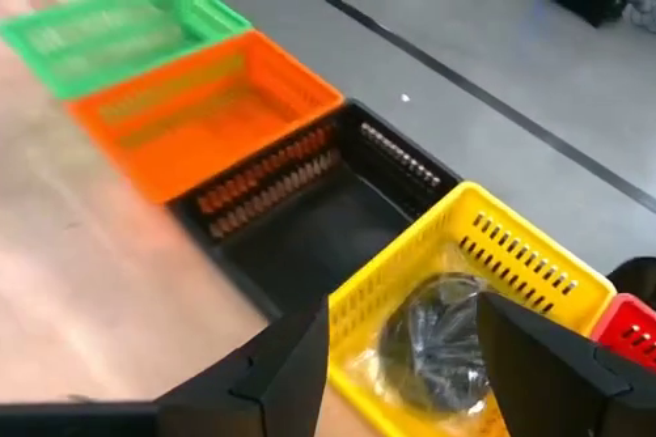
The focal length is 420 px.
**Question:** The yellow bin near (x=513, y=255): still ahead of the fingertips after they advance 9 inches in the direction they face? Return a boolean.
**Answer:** False

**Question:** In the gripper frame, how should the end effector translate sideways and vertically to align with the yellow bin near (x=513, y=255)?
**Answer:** Right 8.3 centimeters, down 5.4 centimeters.

